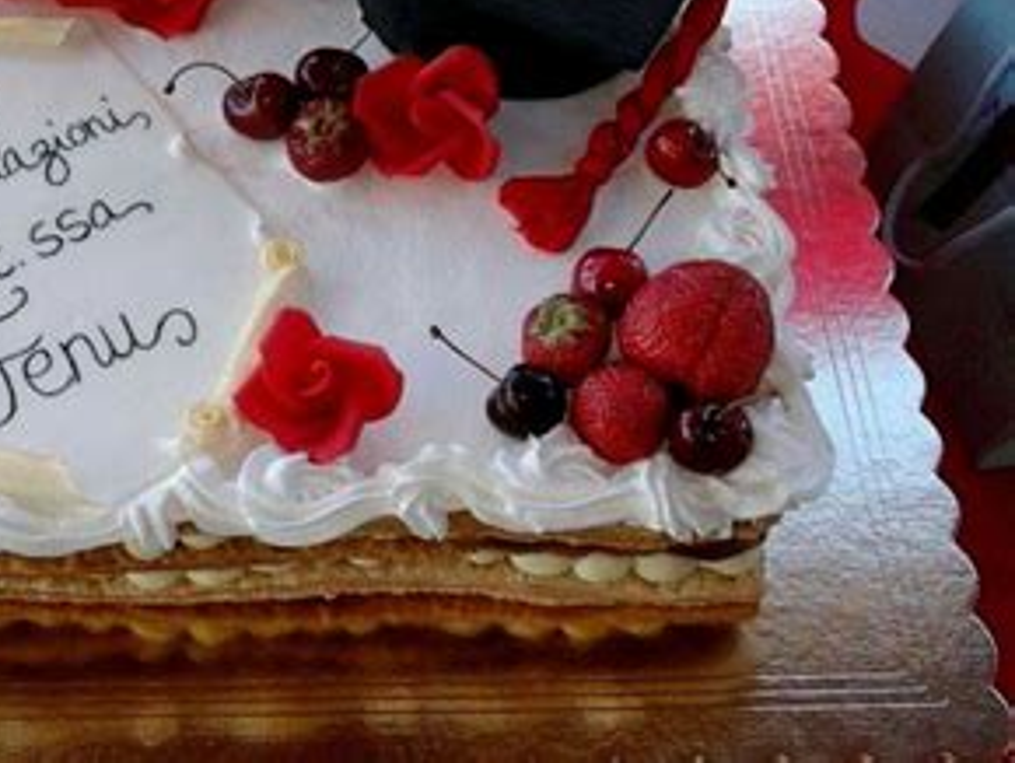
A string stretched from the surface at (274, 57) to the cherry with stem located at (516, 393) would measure 159 mm.
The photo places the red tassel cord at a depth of 948 mm.
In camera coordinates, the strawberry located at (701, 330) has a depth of 873 mm.
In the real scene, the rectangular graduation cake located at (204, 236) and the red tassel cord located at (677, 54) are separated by 153 mm, point to point.
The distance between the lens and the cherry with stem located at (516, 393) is 877 mm.
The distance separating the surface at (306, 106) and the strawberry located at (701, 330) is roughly 149 mm.
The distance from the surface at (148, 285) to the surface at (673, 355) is 155 mm.
